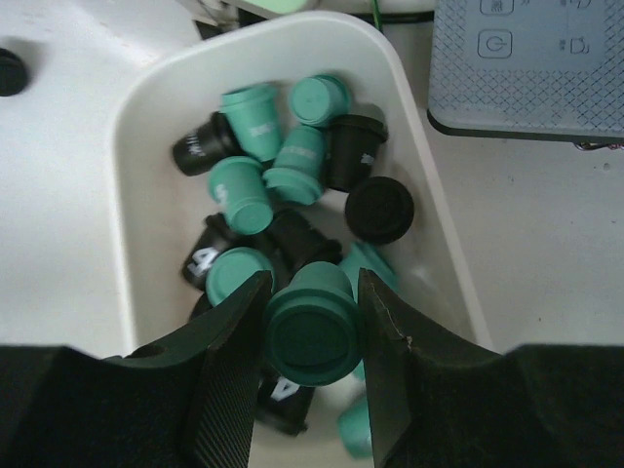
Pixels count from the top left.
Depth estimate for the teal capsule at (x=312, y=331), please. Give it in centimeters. 11.6
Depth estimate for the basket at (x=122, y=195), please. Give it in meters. 0.198
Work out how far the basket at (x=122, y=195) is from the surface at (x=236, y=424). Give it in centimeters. 15.4
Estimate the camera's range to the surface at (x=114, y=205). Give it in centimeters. 19.4
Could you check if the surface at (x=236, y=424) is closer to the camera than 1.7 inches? No
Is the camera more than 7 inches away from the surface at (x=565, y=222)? Yes
